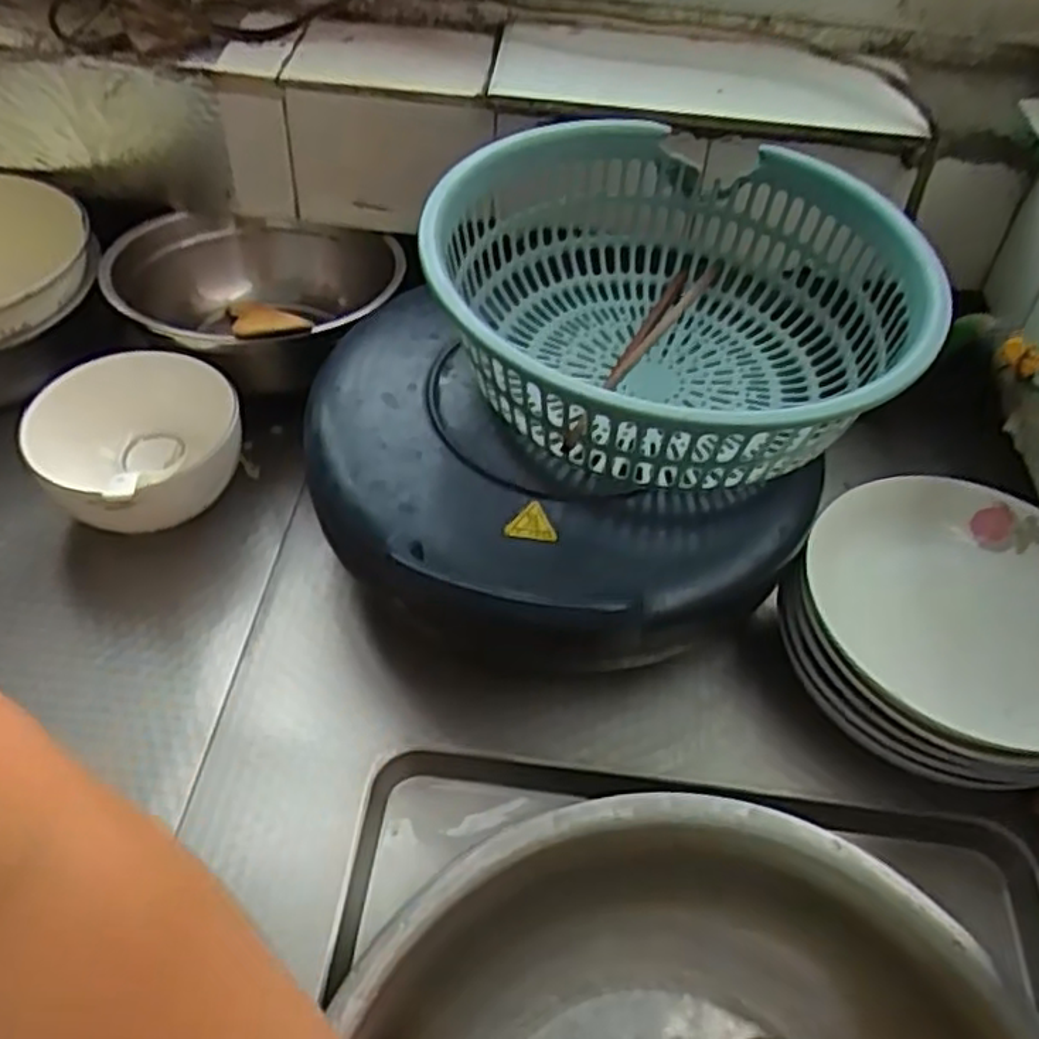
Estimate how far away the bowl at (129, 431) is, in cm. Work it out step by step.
Opposite edges: (17, 442), (242, 442)
Physical size ≈ 14.8 cm
Size in the image = 242 − 17 = 225 px
Focal length ≈ 880 px
Distance = focal length × physical size / size in the image = 880 × 14.8 / 225 = 57.9 cm
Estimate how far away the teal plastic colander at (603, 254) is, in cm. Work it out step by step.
Opposite edges: (428, 287), (951, 287)
Physical size ≈ 31.0 cm
Size in the image = 951 − 428 = 523 px
Distance = focal length × physical size / size in the image = 880 × 31.0 / 523 = 52.2 cm
